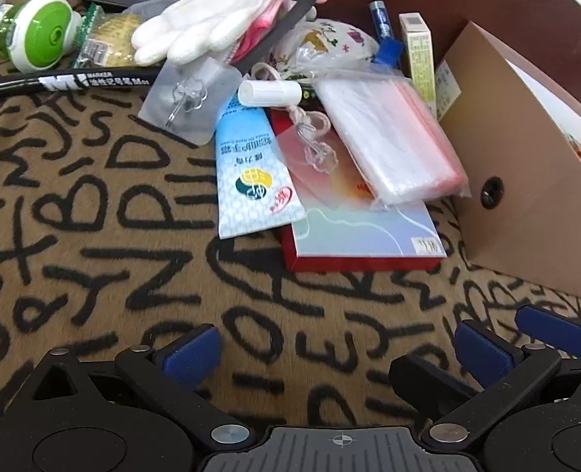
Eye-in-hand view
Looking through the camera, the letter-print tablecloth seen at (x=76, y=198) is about 17.5cm away.
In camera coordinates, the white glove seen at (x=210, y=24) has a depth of 21.3cm.
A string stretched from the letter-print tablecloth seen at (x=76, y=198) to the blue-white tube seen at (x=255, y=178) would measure 10.2cm.
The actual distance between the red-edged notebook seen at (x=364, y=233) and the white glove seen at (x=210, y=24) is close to 16.9cm.
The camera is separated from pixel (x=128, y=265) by 16.5cm.
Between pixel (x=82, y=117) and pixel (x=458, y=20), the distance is 39.6cm.
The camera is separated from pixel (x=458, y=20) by 34.7cm.
